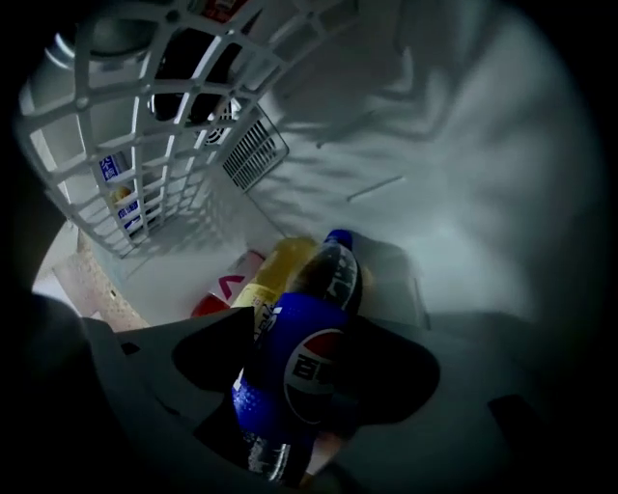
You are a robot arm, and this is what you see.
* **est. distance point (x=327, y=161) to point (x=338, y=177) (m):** 0.02
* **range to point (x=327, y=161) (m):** 0.13
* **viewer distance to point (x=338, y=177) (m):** 0.14
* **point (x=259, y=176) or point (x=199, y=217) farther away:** point (x=199, y=217)
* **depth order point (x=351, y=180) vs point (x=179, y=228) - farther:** point (x=179, y=228)
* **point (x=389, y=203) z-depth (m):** 0.13
